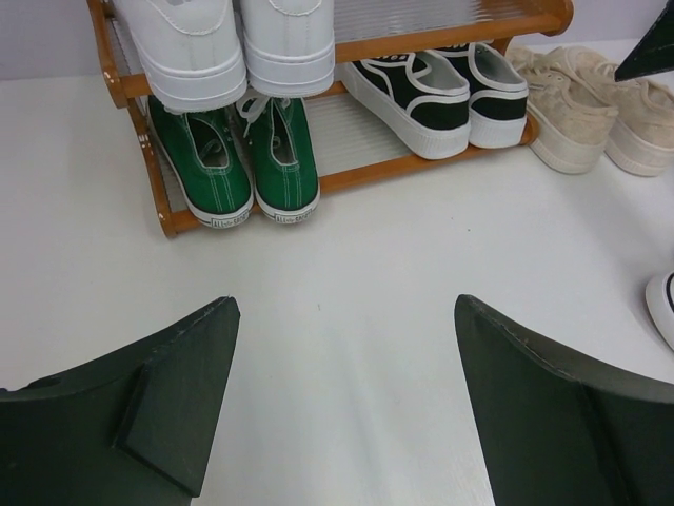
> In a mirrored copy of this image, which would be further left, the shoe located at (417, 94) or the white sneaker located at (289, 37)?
the shoe
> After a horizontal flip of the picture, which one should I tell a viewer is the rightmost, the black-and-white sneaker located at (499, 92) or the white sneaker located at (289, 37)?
the white sneaker
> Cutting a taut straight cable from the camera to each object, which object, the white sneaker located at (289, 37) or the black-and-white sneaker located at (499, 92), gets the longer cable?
the black-and-white sneaker
